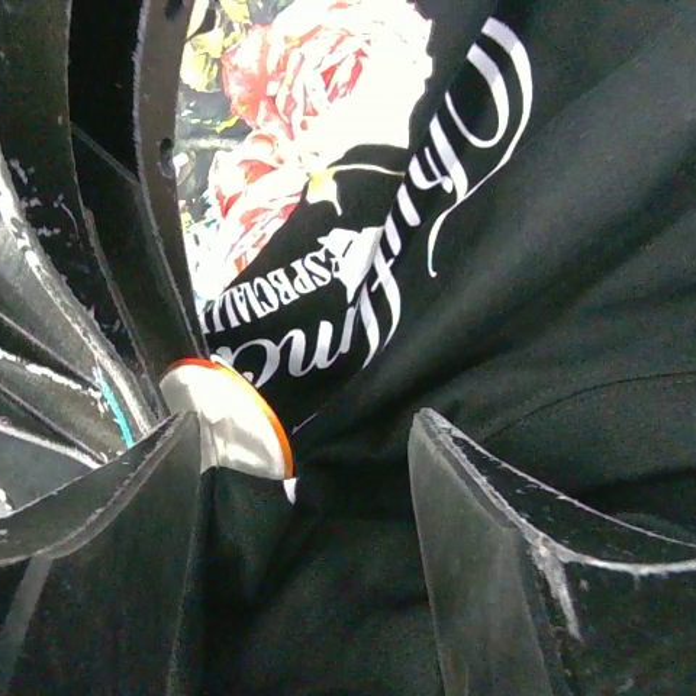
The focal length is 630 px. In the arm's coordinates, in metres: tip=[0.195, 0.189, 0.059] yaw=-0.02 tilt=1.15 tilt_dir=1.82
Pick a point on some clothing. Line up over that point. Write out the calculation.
Clothing: at (631, 286)
Going straight down, the gripper lands at: (353, 427)
Gap right in the image ≈ 0.070 m
Gap up in the image ≈ 0.031 m
Image right, in the arm's axes = (cos(yaw), sin(yaw)) = (cos(-0.02), sin(-0.02)) = (1.000, -0.020)
Image up, in the arm's axes = (-sin(yaw), cos(yaw)) = (0.020, 1.000)
Move = gap right × image right + gap up × image up = 0.070 × (1.000, -0.020) + 0.031 × (0.020, 1.000) = (0.071, 0.030) m
New position = tip + move = (0.195, 0.189) + (0.071, 0.030) = (0.266, 0.219) m
Distance to move = √(0.071² + 0.030²) = 0.077 m
Lined up before moving (within 0.02 m)? 0.077 ≥ 0.02, so no
